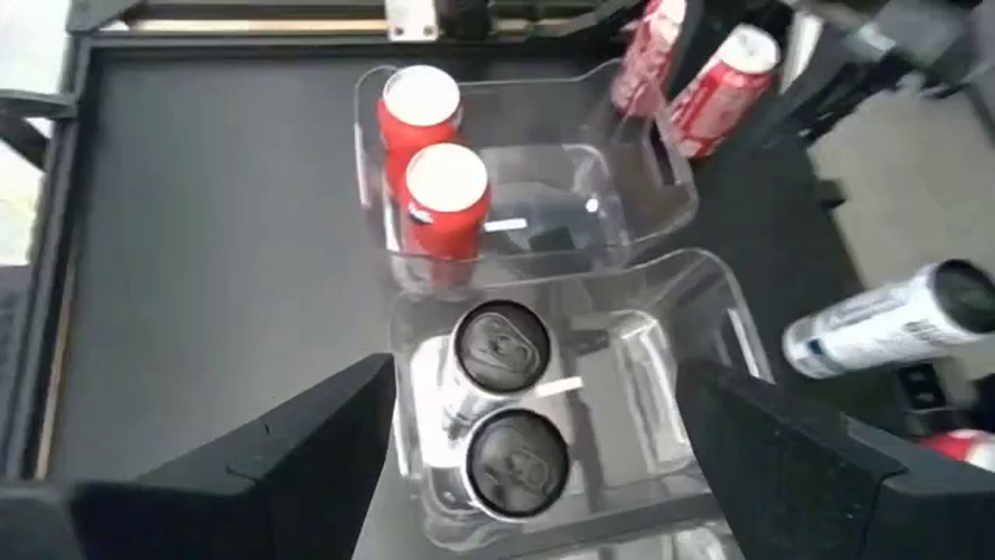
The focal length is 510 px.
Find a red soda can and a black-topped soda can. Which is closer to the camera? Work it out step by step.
Red soda can: at (638, 86), depth ≈ 52.3 cm
Black-topped soda can: at (495, 366), depth ≈ 27.1 cm
Depths: 27.1 < 52.3
Answer: black-topped soda can
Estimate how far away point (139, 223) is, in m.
0.441
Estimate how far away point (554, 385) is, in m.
0.437
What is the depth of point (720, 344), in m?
0.394
